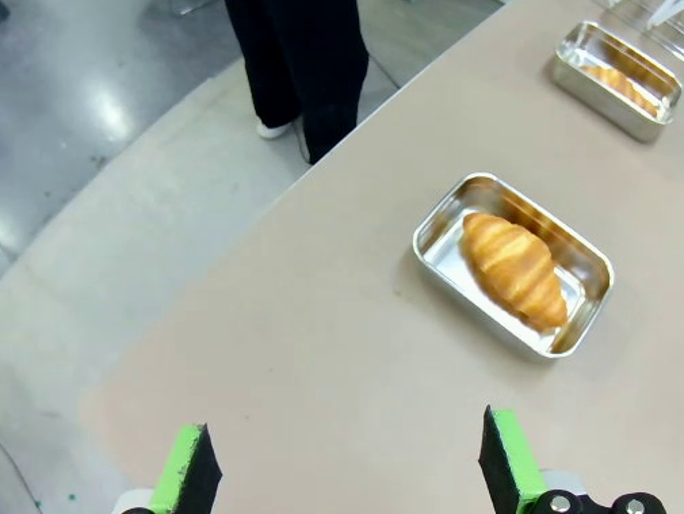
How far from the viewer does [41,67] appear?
2043 mm

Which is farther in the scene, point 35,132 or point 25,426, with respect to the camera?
point 35,132

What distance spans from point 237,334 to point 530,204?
0.32 metres

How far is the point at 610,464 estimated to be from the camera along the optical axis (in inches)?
16.01

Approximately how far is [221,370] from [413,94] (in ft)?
1.34

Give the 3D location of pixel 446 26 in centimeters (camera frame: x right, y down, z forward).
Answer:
(45.2, -100.6, 195.3)

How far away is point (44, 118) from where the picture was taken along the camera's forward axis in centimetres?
187.4

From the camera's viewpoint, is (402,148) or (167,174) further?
(167,174)

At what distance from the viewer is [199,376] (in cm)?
46.0

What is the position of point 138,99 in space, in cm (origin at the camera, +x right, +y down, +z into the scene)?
(-83.9, -66.1, 185.8)

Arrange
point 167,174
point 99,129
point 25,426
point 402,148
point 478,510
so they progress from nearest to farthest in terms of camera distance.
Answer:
point 478,510 → point 402,148 → point 25,426 → point 167,174 → point 99,129

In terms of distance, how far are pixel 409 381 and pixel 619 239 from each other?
301mm

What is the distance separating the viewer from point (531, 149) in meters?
0.57

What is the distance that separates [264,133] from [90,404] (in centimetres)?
138.6

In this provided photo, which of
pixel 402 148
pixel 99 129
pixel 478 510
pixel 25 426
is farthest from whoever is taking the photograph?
pixel 99 129

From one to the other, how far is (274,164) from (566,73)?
3.998 feet

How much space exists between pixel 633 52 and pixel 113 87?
6.538 ft

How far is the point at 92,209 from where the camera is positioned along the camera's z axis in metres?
1.64

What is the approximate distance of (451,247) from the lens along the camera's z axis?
50.8cm

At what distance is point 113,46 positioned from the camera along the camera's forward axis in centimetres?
204.1

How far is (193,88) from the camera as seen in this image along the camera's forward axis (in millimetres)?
1860

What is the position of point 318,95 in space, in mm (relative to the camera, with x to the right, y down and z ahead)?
(-52, -366, 1077)
